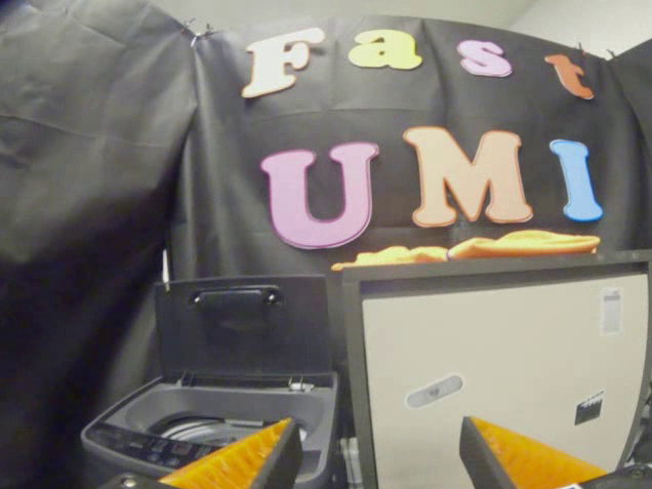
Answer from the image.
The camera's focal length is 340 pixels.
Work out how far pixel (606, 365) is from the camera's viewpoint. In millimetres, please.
238 mm
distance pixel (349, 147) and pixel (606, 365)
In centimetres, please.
75.7 cm
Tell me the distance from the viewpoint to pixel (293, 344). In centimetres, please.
55.6 cm
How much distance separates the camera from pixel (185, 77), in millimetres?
818 mm
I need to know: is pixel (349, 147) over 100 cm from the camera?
No
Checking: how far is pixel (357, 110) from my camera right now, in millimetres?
829 mm
